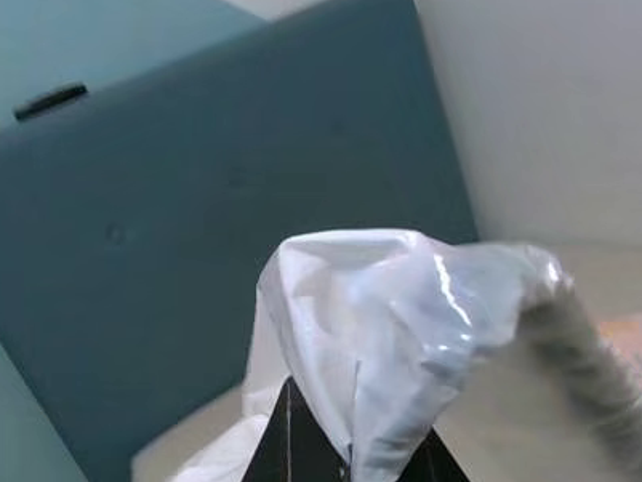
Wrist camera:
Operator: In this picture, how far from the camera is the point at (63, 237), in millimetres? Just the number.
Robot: 896
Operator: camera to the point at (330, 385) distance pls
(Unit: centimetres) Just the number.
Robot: 8.2
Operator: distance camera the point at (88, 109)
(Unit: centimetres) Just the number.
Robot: 88.9
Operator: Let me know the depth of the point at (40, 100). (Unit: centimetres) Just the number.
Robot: 94.1
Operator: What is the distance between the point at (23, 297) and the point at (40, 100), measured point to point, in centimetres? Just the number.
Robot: 29.1
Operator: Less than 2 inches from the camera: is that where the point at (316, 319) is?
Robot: no
